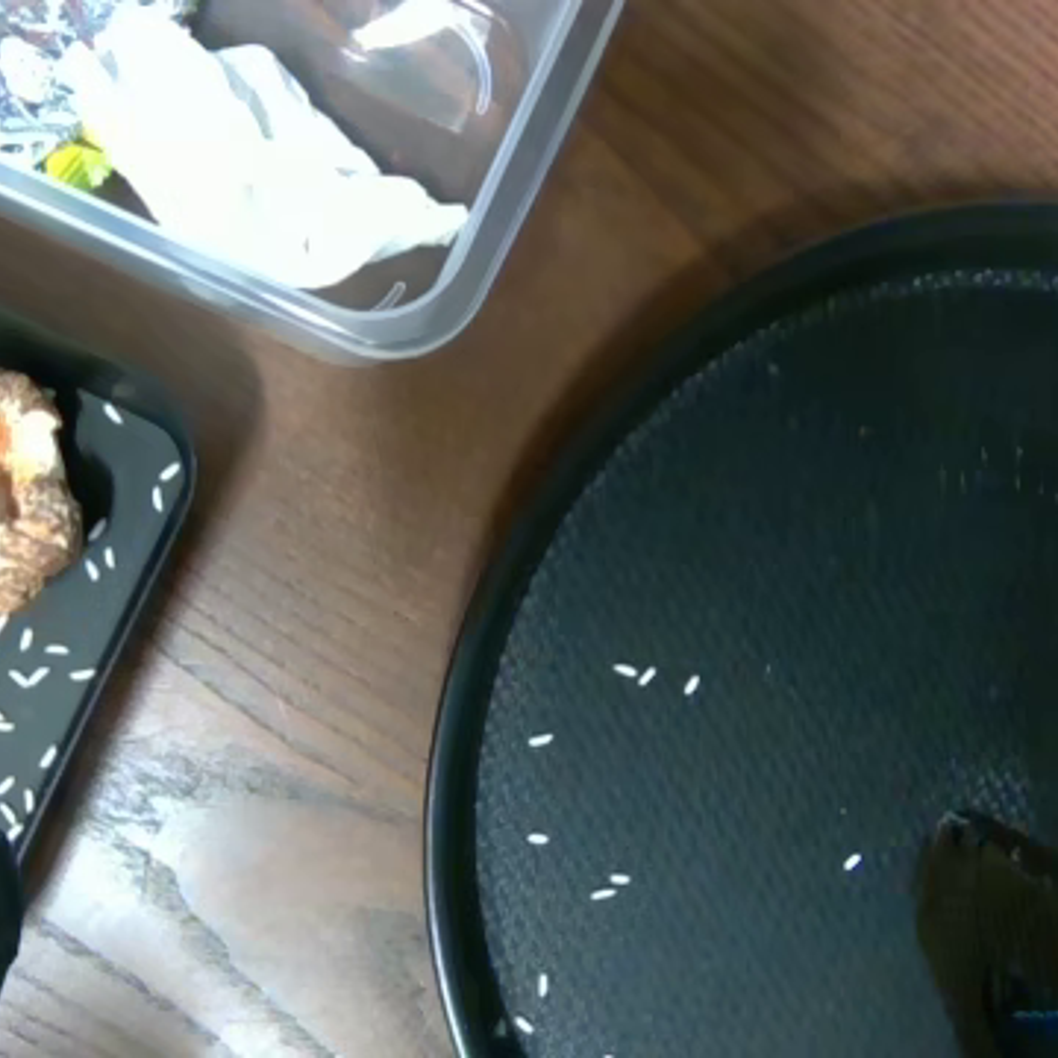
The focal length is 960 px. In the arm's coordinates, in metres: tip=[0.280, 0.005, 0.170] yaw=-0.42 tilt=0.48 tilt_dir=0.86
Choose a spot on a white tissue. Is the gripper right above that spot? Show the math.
White tissue: at (265, 192)
Where the gripper would land: (376, 651)
Error right in the image ≈ -0.031 m
Error up in the image ≈ 0.121 m
Image right, in the arm's axes = (cos(yaw), sin(yaw)) = (cos(-0.42), sin(-0.42)) = (0.913, -0.408)
Image up, in the arm's axes = (-sin(yaw), cos(yaw)) = (0.408, 0.913)
Move = error right × image right + error up × image up = -0.031 × (0.913, -0.408) + 0.121 × (0.408, 0.913) = (0.021, 0.123) m
Target = tip + move = (0.280, 0.005) + (0.021, 0.123) = (0.301, 0.128) m
Length of the move = √(0.021² + 0.123²) = 0.125 m
Lined up (within 0.02 m)? 0.125 ≥ 0.02, so no
